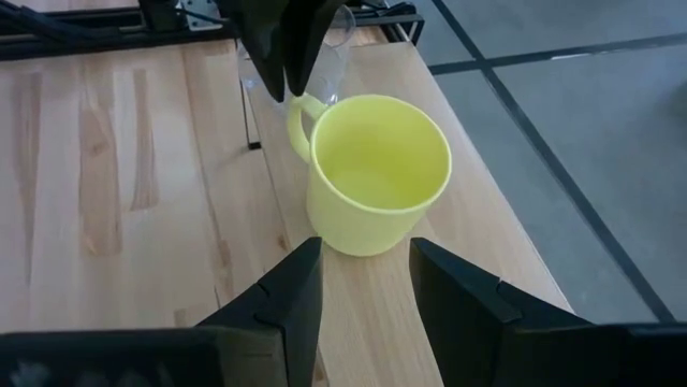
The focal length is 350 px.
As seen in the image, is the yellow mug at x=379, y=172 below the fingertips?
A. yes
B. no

B. no

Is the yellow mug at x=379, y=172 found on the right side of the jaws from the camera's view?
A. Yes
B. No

A. Yes

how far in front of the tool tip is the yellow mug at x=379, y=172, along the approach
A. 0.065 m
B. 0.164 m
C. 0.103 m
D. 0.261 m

B. 0.164 m

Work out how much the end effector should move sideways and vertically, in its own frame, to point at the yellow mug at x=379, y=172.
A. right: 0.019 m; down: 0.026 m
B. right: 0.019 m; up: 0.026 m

A. right: 0.019 m; down: 0.026 m

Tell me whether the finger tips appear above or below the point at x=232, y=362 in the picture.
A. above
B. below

A. above

